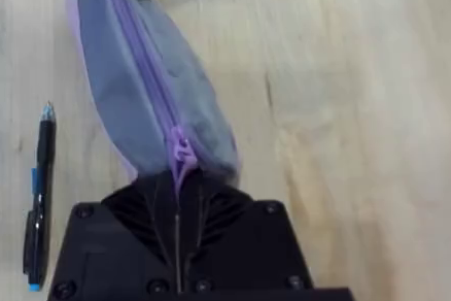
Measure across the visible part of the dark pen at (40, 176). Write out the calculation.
True size ≈ 14.7 cm
Edges: (32, 290), (46, 106)
Size in pixels = √((46 - 32)² + (290 - 106)²) = 185 px
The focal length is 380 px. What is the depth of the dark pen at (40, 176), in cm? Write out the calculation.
Distance from the camera = focal length × true size / size in pixels = 380 × 14.7 / 185 = 30.2 cm
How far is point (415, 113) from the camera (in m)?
0.299
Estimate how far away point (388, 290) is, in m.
0.268
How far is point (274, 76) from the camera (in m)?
0.316
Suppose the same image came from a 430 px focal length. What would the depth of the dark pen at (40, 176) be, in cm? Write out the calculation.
Distance from the camera = focal length × true size / size in pixels = 430 × 14.7 / 185 = 34.2 cm
